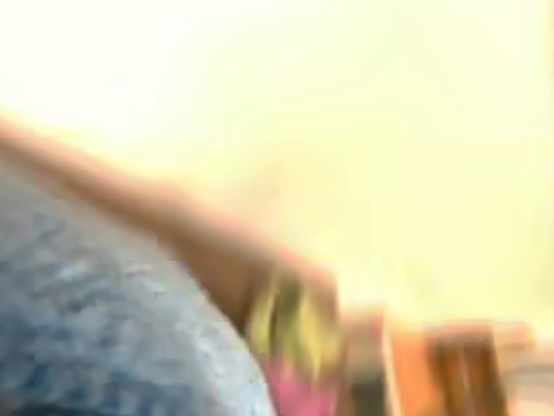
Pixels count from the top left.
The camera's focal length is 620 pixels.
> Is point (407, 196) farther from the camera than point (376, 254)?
No.
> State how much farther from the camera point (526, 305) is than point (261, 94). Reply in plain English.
I'd say 1005 millimeters.
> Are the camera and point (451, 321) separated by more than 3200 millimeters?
No.
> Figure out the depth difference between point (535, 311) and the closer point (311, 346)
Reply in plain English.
793 millimeters, approximately.
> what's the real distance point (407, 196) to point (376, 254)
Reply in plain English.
About 214 millimeters apart.
